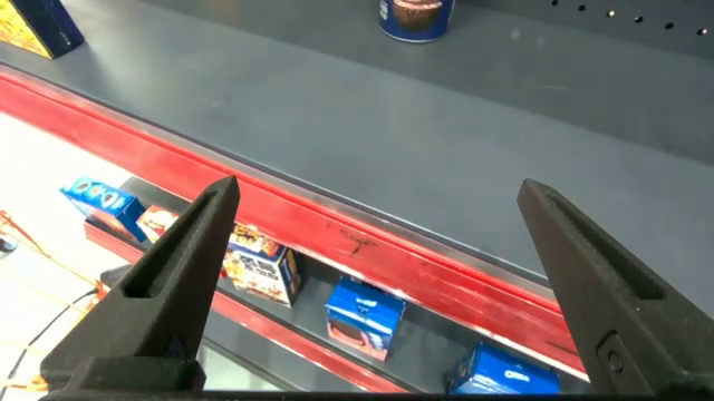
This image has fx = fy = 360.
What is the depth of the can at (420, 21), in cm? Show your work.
True size ≈ 7.0 cm
Endpoints: (380, 21), (449, 21)
Size in pixels = 449 − 380 = 69 px
Depth = focal length × true size / size in pixels = 360 × 7.0 / 69 = 36.5 cm
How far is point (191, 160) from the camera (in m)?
0.283
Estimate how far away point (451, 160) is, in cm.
27.9
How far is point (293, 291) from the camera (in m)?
0.566
